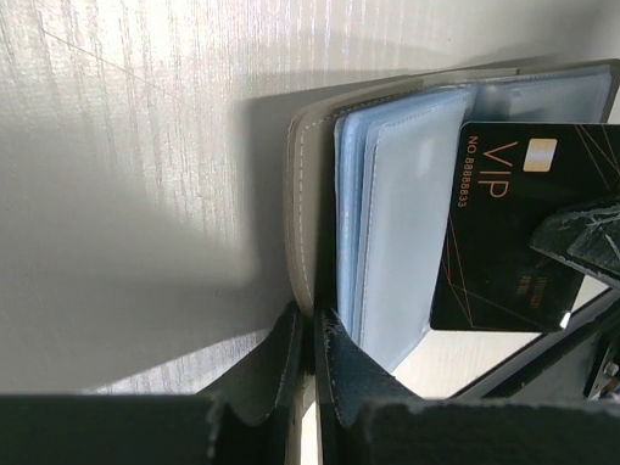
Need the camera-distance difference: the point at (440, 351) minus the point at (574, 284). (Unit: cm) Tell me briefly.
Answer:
Just about 4.7 centimetres.
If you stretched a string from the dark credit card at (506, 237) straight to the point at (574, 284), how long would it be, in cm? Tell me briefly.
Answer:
Just about 3.1 centimetres.
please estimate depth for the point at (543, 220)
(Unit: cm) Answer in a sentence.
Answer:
The depth is 15.0 centimetres.
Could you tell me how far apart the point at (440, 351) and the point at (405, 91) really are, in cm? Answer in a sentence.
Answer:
The distance is about 12.3 centimetres.
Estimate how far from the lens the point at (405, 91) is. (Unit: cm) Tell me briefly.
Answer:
Roughly 13.1 centimetres from the viewpoint.
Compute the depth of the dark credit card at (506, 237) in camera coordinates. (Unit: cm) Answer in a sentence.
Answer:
The depth is 15.5 centimetres.
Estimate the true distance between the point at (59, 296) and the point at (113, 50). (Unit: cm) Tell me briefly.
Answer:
Just about 5.2 centimetres.
